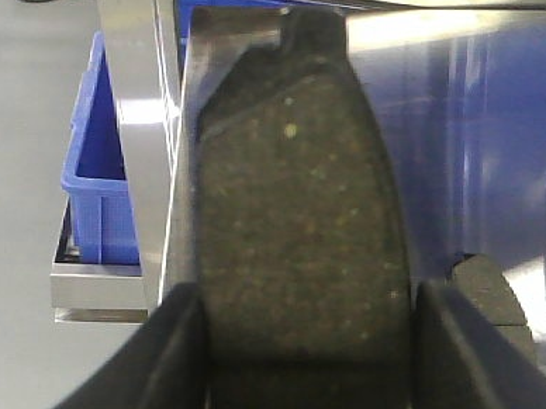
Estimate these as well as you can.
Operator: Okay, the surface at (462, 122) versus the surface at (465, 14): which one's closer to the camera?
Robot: the surface at (462, 122)
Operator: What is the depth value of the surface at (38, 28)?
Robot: ~2.05 meters
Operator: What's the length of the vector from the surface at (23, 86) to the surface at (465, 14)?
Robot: ~1.50 meters
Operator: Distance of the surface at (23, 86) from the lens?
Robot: ~1.85 meters
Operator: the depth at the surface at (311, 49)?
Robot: ~0.11 meters
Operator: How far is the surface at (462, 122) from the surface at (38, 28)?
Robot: ~1.81 meters
